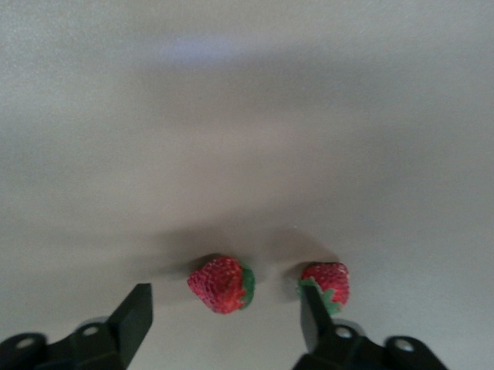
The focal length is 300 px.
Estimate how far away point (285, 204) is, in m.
0.181
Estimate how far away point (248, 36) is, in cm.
14.3
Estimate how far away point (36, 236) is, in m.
0.163
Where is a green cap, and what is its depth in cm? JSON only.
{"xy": [248, 286], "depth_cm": 17.1}
